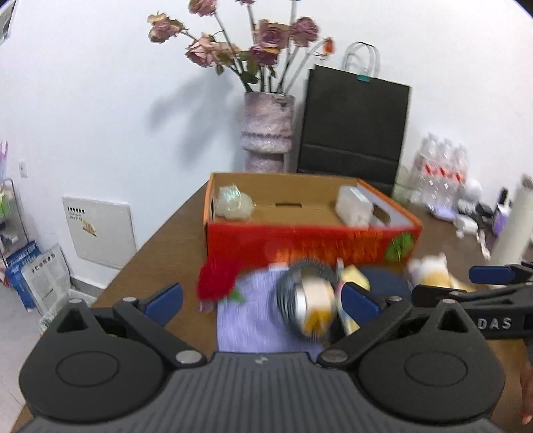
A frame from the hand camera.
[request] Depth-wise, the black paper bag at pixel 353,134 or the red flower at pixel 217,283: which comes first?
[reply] red flower
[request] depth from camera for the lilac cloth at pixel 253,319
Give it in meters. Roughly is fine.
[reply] 0.24
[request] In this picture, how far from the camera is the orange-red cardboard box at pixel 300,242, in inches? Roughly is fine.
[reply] 12
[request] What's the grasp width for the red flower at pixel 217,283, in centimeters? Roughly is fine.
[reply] 4
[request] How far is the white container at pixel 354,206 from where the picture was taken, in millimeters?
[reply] 433
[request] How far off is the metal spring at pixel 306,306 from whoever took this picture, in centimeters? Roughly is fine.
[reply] 22
